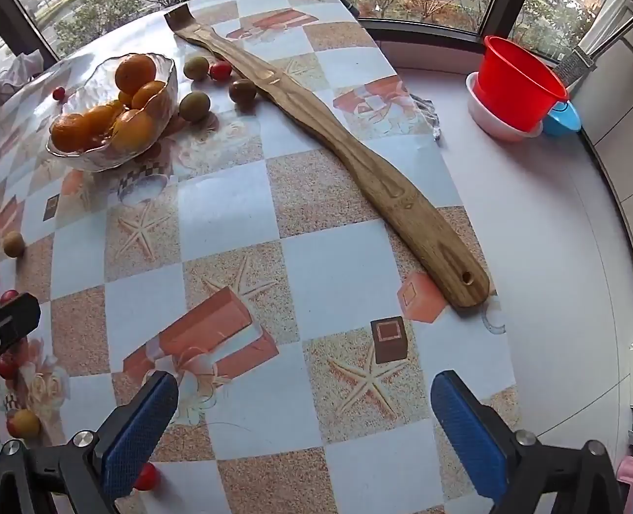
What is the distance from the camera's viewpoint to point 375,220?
0.199 meters

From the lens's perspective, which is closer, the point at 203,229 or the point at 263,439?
the point at 263,439

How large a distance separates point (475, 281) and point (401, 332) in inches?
2.34

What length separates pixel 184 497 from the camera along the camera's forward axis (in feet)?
0.390

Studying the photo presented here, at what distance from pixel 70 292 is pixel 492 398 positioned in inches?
11.88

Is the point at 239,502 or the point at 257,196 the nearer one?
the point at 239,502

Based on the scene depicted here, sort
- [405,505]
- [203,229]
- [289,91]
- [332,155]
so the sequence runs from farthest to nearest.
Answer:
[289,91] → [332,155] → [203,229] → [405,505]

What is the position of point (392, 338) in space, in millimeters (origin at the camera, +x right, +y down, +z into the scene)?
(44, 46, 164)

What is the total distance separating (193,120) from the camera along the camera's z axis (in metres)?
0.240

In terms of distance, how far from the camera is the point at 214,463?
13.1cm

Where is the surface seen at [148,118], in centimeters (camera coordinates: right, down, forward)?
(-13.4, -11.7, 19.9)

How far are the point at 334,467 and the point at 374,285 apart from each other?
0.108m

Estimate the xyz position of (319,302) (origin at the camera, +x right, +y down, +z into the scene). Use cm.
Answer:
(0.2, 2.6, 17.4)

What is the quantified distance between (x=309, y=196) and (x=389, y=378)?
129mm

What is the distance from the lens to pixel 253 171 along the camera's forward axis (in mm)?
216

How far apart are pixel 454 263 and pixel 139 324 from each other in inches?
7.99

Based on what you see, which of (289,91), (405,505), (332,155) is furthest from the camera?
(289,91)

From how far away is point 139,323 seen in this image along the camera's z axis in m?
0.164

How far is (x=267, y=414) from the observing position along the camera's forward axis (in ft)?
0.476

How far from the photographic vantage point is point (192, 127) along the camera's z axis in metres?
0.242

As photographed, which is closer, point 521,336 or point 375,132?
point 375,132

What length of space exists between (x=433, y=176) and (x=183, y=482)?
0.881ft

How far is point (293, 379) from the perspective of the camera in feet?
0.506
